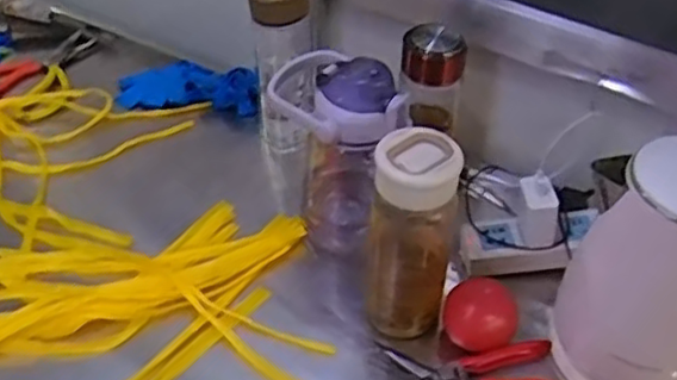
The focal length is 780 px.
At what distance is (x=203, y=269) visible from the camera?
0.802m

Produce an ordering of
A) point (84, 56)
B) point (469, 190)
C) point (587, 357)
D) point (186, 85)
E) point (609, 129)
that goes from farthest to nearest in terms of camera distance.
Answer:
point (84, 56) > point (186, 85) > point (469, 190) > point (609, 129) > point (587, 357)

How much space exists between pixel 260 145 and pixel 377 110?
29.8 centimetres

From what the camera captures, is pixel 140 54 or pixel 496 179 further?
pixel 140 54

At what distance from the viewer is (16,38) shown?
118.8 cm

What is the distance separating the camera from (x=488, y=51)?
861 mm

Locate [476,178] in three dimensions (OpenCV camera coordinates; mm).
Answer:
(166, -14, 932)

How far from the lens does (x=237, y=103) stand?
3.392 feet

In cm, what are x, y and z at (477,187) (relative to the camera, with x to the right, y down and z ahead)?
(16.8, -0.3, 93.6)

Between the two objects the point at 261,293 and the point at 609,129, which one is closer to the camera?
the point at 261,293

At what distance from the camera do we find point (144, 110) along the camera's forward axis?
3.431 ft

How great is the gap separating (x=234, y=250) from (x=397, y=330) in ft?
0.629

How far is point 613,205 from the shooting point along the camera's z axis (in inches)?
24.72

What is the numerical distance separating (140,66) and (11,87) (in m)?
0.171

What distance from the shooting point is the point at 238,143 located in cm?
100.5

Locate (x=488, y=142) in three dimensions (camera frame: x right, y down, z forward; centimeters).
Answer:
(18.3, -5.8, 94.9)

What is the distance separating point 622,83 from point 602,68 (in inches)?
1.02

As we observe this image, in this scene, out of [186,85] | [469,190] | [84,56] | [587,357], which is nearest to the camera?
[587,357]

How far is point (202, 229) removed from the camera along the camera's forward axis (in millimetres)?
870

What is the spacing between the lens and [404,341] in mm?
758

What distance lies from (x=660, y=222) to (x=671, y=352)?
0.546 feet

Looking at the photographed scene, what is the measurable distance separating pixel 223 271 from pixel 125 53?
0.476 meters
